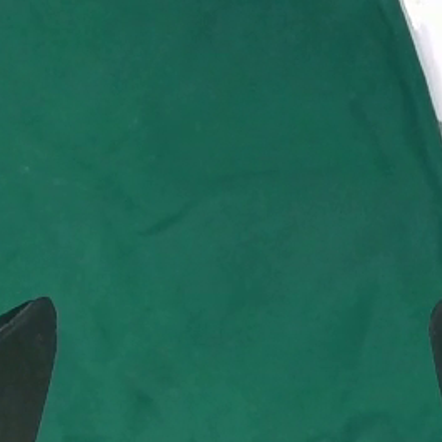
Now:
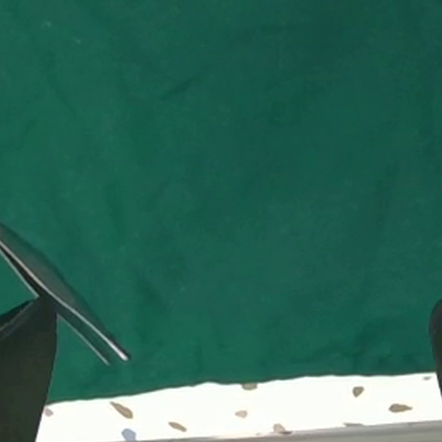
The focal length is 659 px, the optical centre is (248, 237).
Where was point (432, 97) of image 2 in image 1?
[407, 230]
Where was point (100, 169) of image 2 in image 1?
[86, 292]
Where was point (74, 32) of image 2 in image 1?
[53, 176]
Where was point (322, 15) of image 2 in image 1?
[298, 163]
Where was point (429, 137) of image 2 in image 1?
[405, 263]
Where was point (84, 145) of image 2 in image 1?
[68, 272]
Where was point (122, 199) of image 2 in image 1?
[109, 317]
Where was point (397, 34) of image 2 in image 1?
[371, 178]
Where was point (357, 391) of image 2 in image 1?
out of view
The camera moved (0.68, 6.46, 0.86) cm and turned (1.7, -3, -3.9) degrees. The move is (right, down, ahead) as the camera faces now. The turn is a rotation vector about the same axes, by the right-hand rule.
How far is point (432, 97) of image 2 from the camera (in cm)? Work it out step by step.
Match in image 1: (407, 230)
Lens distortion: small
With the camera's turn undone = (407, 230) rotated by (-1.7, 3, 3.9) degrees = (443, 262)
Shift in y = 262 − 97 = 165 px
Pixels from centre = 262 − 237 = 25 px
Depth = (focal length × move down − pixels from centre × move ahead) / shift = (659 × 6.46 − 25 × 0.86) / 165 = (4257.14 − 21.5) / 165 = 4235.64 / 165 = 25.7 cm
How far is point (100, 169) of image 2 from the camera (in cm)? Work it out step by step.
Match in image 1: (86, 292)
Lens distortion: small
With the camera's turn undone = (86, 292) rotated by (-1.7, 3, 3.9) degrees = (118, 301)
Shift in y = 301 − 169 = 132 px
Pixels from centre = 301 − 237 = 64 px
Depth = (focal length × move down − pixels from centre × move ahead) / shift = (659 × 6.46 − 64 × 0.86) / 132 = (4257.14 − 55.04) / 132 = 4202.1 / 132 = 31.8 cm
